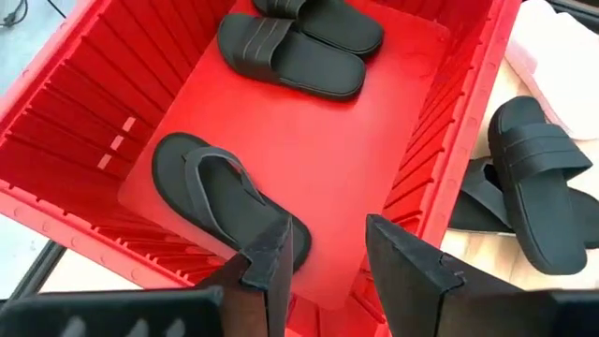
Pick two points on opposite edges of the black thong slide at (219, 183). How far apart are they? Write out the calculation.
Actual span: about 11.7 cm
Endpoints: (184, 218), (240, 163)
Apparent span = sqrt((240 - 184)^2 + (218 - 163)^2) = 78 px
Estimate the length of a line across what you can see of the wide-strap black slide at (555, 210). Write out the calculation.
Actual span: about 24.1 cm
Endpoints: (525, 96), (572, 273)
Apparent span = sqrt((572 - 525)^2 + (273 - 96)^2) = 183 px
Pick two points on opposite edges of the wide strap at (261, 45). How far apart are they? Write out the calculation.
Actual span: about 9.7 cm
Endpoints: (253, 77), (268, 18)
Apparent span = sqrt((268 - 253)^2 + (77 - 18)^2) = 61 px
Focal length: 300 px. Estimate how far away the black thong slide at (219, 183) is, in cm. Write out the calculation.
Depth = focal length * actual span / apparent span = 300 * 11.7 / 78 = 45.0 cm
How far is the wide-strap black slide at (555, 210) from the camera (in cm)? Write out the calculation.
Depth = focal length * actual span / apparent span = 300 * 24.1 / 183 = 39.5 cm
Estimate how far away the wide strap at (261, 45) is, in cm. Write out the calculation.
Depth = focal length * actual span / apparent span = 300 * 9.7 / 61 = 47.7 cm
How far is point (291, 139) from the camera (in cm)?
49.3
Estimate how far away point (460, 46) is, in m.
0.40
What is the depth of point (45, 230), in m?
0.27
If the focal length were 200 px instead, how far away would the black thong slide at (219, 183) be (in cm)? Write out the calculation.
Depth = focal length * actual span / apparent span = 200 * 11.7 / 78 = 30.0 cm
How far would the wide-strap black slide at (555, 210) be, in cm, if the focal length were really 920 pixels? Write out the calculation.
Depth = focal length * actual span / apparent span = 920 * 24.1 / 183 = 121.2 cm
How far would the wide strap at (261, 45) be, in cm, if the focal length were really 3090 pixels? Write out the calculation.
Depth = focal length * actual span / apparent span = 3090 * 9.7 / 61 = 491.4 cm
